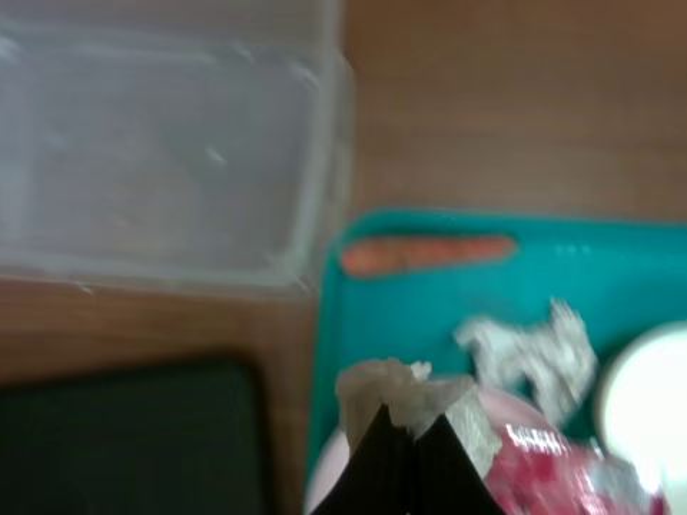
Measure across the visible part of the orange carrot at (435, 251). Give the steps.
Physical size ≈ 12.2 cm
Edge pixels: (340, 260), (516, 245)
Size in the image = √((516 - 340)² + (260 - 245)²) = 177 px
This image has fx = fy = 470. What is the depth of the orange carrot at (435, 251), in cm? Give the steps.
Distance = focal length · physical size / size in the image = 470 · 12.2 / 177 = 32.4 cm
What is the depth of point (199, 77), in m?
0.350
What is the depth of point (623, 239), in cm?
33.0
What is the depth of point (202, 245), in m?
0.334
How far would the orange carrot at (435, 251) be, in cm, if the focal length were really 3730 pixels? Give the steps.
Distance = focal length · physical size / size in the image = 3730 · 12.2 / 177 = 257.1 cm
